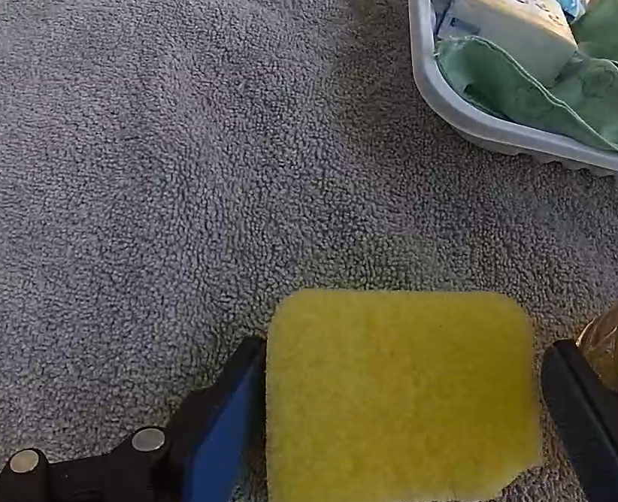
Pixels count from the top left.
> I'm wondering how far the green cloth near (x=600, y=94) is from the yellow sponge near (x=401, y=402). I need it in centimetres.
12.3 centimetres
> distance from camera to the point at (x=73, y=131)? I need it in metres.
0.145 metres
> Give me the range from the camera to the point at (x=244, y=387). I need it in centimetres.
10.1 centimetres
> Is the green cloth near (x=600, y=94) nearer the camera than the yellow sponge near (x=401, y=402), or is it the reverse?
the yellow sponge
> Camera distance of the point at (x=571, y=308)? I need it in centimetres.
14.1 centimetres
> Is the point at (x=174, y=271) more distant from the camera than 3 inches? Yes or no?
yes
